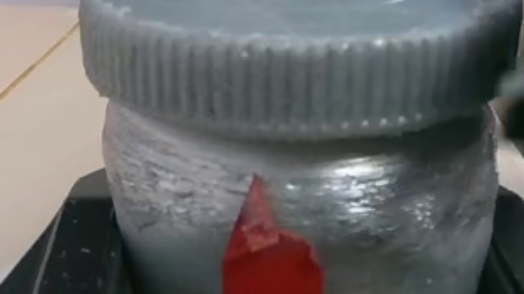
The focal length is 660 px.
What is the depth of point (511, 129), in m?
0.06
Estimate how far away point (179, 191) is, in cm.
6.3
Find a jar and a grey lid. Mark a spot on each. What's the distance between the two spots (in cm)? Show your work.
Jar: pixel (326, 70), depth ~ 5.4 cm
Grey lid: pixel (292, 40), depth ~ 5.4 cm
Offset in the image plane ~ 0.4 cm
Depth offset = 5.4 - 5.4 = 0.0 cm
Total distance = sqrt(offset in the image plane**2 + depth offset**2) = sqrt(0.4**2 + 0.0**2) = 0.4 cm
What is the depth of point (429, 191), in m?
0.06
